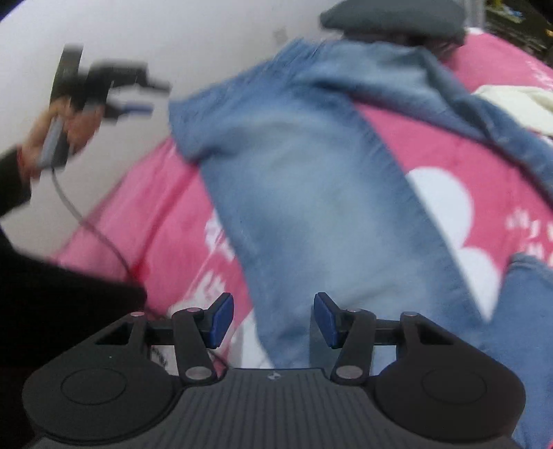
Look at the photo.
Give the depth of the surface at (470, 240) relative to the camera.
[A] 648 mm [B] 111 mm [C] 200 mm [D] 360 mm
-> C
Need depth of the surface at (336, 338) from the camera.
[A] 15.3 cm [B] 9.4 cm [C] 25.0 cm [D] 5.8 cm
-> B
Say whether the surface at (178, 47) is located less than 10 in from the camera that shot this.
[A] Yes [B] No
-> B
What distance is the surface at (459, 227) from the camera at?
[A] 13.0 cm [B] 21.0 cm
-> B
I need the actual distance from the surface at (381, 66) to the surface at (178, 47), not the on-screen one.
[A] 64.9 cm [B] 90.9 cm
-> B
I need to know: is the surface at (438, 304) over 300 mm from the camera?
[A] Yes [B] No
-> B
